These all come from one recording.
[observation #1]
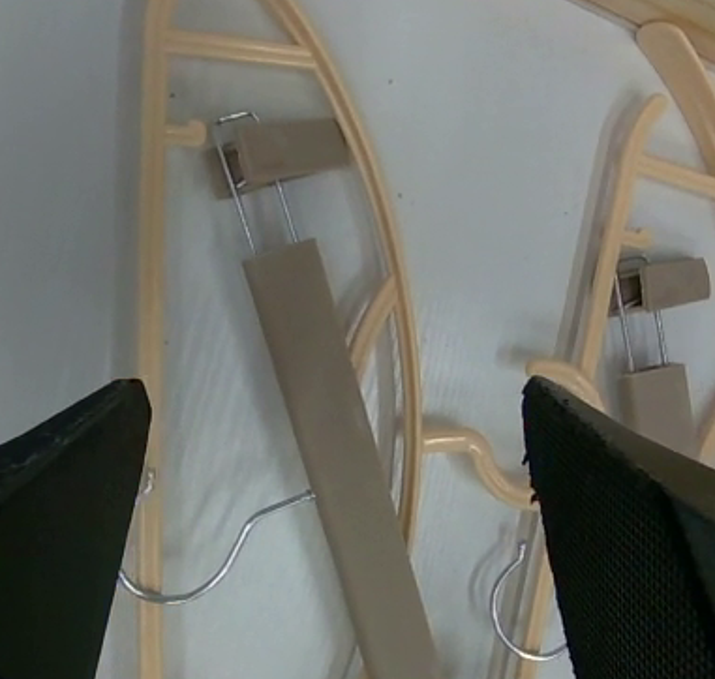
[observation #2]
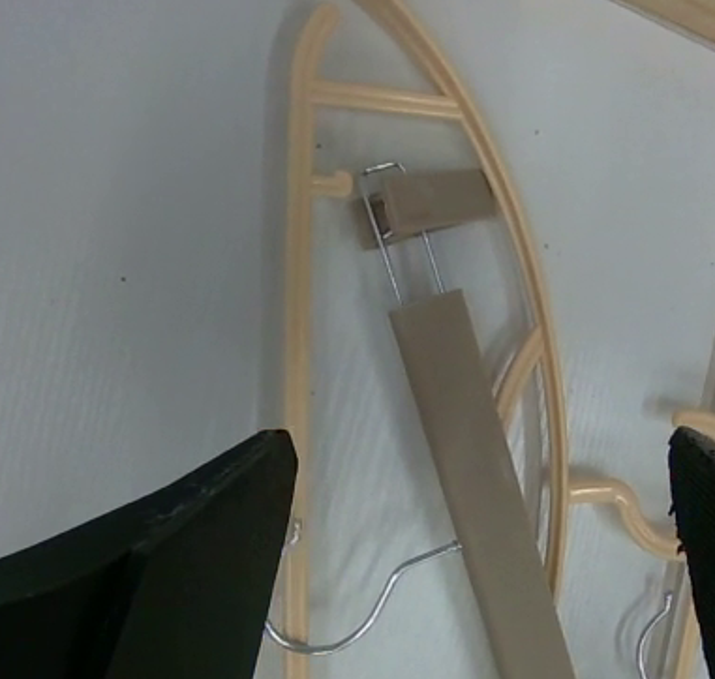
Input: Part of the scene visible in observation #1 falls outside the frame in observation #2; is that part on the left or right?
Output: right
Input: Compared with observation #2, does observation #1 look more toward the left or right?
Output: right
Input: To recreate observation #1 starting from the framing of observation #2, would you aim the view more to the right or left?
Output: right
